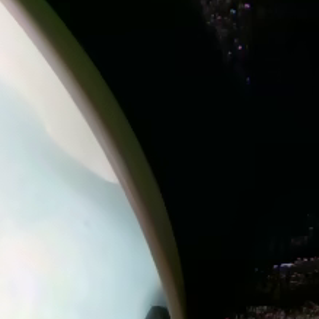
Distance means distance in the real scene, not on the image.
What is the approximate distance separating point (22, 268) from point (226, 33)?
66 mm

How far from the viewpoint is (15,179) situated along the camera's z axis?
0.309 feet

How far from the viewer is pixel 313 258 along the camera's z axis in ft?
0.28

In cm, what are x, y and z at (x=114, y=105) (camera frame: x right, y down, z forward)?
(-0.8, -0.9, 8.1)

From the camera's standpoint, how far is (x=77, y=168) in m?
0.09

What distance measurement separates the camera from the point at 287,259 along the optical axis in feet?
0.27

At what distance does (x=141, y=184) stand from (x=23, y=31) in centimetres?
3.2

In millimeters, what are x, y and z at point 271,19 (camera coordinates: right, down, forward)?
(16, -20, 69)

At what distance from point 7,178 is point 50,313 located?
32mm

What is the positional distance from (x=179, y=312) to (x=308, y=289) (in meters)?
0.02

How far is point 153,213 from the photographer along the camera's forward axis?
0.08m

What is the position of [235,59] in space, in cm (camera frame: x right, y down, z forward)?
(1.1, -1.5, 7.1)

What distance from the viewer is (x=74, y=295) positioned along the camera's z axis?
3.88 inches

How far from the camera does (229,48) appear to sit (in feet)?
0.23

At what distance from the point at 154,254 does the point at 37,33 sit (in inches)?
1.68

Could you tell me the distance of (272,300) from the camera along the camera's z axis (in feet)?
0.30

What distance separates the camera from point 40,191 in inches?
3.66

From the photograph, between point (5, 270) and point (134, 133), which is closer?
point (134, 133)

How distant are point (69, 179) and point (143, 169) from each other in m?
0.02
